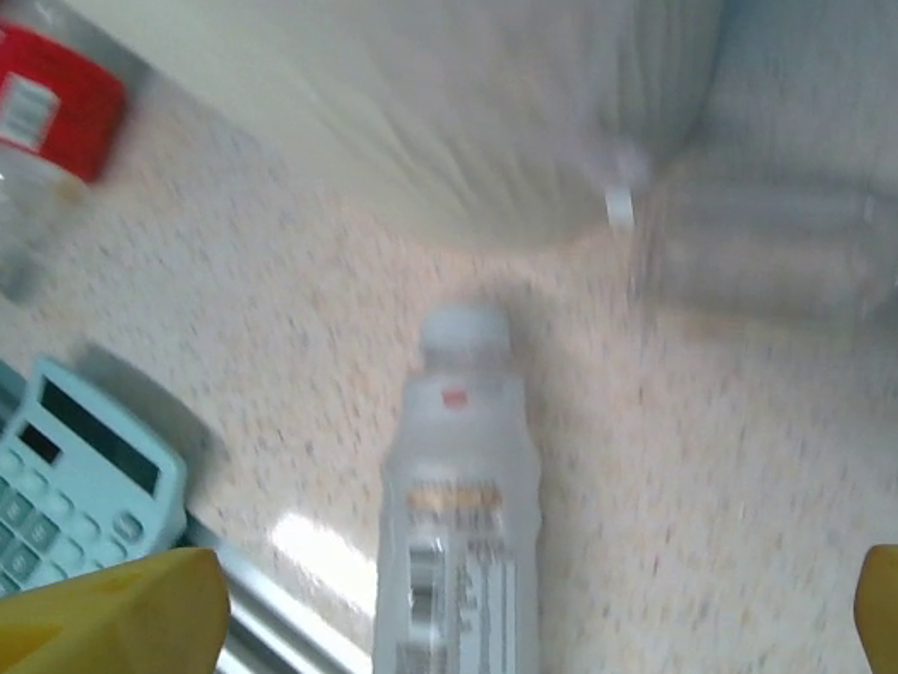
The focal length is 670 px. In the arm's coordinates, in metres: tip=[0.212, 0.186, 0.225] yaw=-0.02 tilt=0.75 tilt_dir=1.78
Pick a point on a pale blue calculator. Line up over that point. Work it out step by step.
Pale blue calculator: pixel (67, 481)
Where the gripper would land: (640, 538)
Gap right in the image ≈ -0.294 m
Gap up in the image ≈ 0.028 m
Image right, in the arm's axes = (cos(yaw), sin(yaw)) = (cos(-0.02), sin(-0.02)) = (1.000, -0.020)
Image up, in the arm's axes = (-sin(yaw), cos(yaw)) = (0.020, 1.000)
Move = gap right × image right + gap up × image up = -0.294 × (1.000, -0.020) + 0.028 × (0.020, 1.000) = (-0.293, 0.034) m
Target = tip + move = (0.212, 0.186) + (-0.293, 0.034) = (-0.081, 0.220) m
Distance to move = √((-0.293)² + 0.034²) = 0.295 m
Already lined up (within 0.02 m)? 0.295 ≥ 0.02, so no
